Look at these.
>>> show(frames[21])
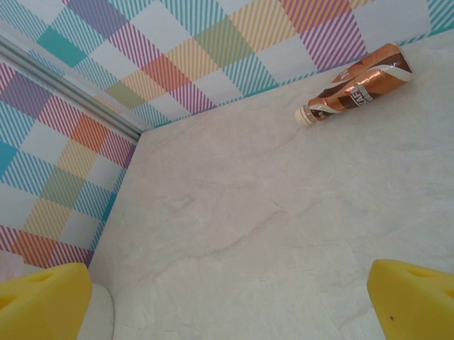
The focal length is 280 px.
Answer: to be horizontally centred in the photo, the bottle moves left.
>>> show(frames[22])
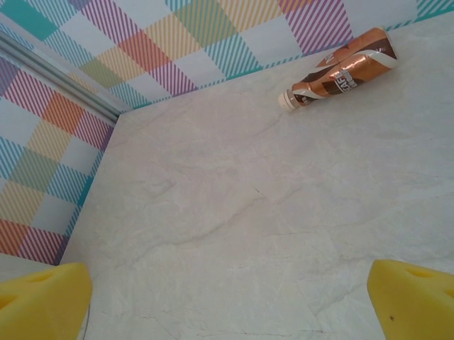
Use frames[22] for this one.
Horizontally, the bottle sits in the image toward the right.
